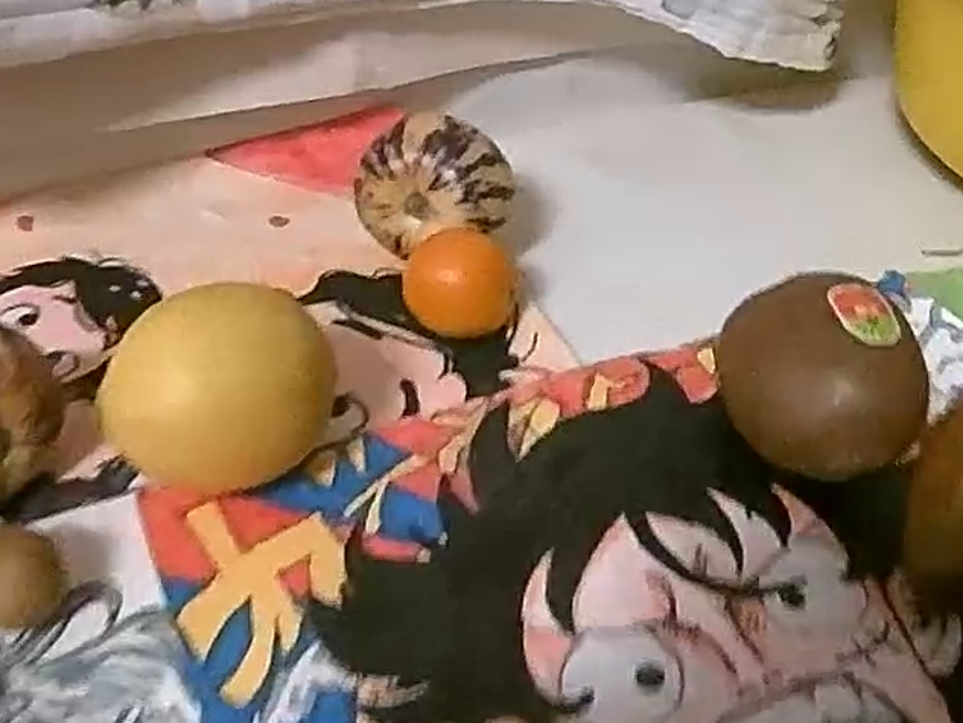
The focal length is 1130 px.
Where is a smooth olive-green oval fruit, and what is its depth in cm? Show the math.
Location: (817, 359)
Edges: (775, 284), (869, 472)
Apparent span = sqrt((869 - 775)^2 + (472 - 284)^2) = 210 px
Real span ≈ 5.8 cm
Distance = focal length * real span / apparent span = 1130 * 5.8 / 210 = 31.2 cm
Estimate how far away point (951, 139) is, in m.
0.426
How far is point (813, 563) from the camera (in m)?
0.294
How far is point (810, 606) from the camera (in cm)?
28.2
